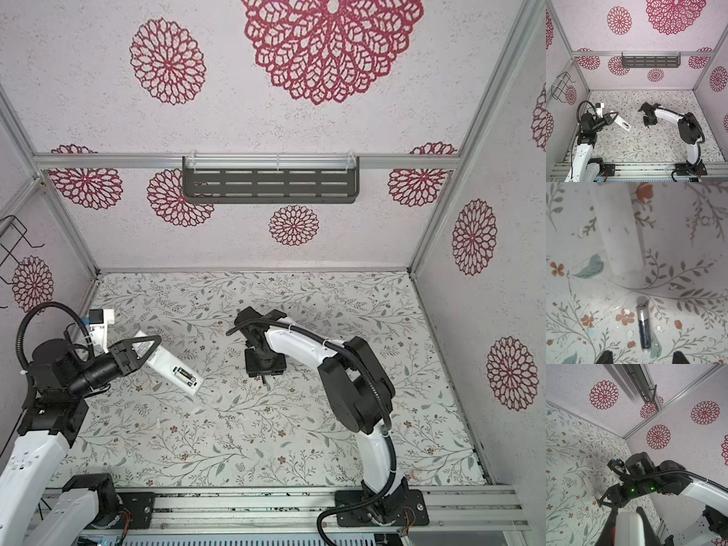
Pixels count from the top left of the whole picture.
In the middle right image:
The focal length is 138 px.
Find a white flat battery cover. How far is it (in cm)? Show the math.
Location: (617, 224)
Endpoints: (598, 226), (634, 219)
Span in pixels = √((634 - 598)² + (226 - 219)²) = 37 px
Physical span ≈ 2.5 cm
Distance = focal length · physical span / span in pixels = 138 · 2.5 / 37 = 9.3 cm
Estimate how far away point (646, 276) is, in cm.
11.2
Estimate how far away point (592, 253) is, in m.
0.11
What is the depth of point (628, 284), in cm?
11.5
